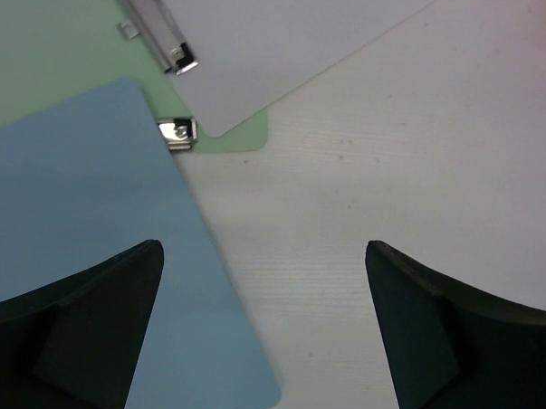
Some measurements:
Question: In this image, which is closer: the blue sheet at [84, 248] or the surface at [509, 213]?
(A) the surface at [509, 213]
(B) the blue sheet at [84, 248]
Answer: (B) the blue sheet at [84, 248]

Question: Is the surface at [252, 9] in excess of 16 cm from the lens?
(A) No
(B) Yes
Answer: (B) Yes

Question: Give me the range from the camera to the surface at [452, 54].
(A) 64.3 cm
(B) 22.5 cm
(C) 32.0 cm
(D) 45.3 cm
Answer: (C) 32.0 cm

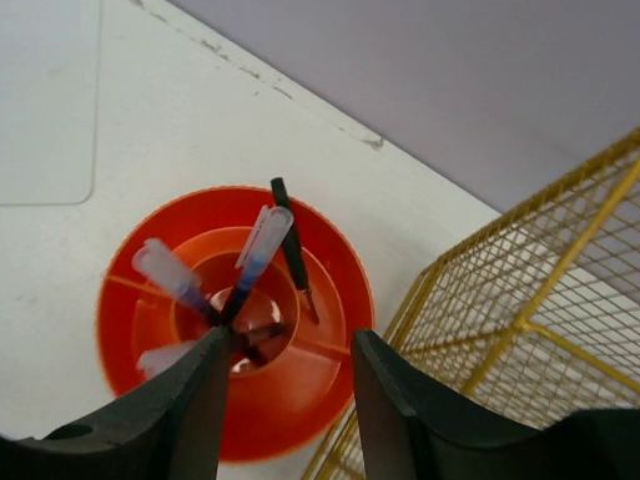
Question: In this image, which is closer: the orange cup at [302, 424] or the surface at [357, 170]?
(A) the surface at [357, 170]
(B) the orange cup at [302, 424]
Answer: (B) the orange cup at [302, 424]

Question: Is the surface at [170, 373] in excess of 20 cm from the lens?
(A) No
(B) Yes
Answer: (A) No

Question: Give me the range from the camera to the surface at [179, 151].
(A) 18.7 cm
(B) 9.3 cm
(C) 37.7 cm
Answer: (C) 37.7 cm

